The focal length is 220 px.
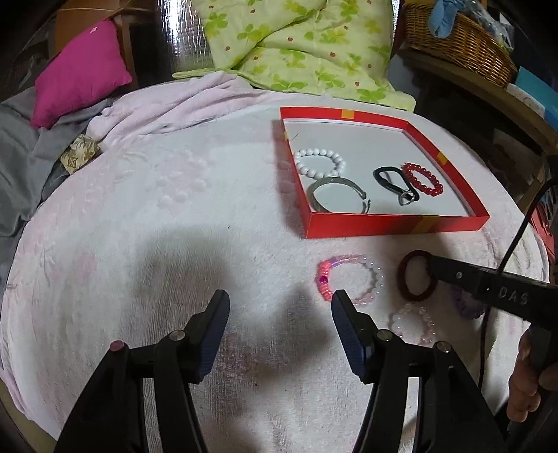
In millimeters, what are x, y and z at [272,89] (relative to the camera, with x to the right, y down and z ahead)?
(-18, -433, 509)

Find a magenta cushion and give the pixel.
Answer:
[82,70]

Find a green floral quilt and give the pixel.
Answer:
(300, 45)

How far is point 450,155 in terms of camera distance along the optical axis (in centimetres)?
34.1

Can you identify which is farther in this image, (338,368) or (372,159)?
(372,159)

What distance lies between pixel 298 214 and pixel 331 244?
46mm

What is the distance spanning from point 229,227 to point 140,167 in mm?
209

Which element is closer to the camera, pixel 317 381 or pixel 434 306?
pixel 317 381

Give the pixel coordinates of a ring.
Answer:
(392,183)

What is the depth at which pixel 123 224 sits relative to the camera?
197mm

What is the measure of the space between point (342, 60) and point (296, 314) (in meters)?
0.819

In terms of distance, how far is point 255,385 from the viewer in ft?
0.386

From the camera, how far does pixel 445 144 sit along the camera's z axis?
380 millimetres

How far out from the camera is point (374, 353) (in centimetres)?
6.9

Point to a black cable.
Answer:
(520,230)

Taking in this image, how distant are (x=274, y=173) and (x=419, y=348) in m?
0.230

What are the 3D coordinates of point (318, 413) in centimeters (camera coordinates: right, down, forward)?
(2.7, 11.6, 10.6)

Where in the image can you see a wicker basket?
(457,38)

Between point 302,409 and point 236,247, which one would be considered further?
point 236,247

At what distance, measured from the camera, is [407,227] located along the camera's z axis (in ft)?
0.599

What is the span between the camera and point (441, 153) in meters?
0.264

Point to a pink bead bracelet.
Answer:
[349, 277]

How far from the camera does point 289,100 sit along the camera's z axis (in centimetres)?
45.7
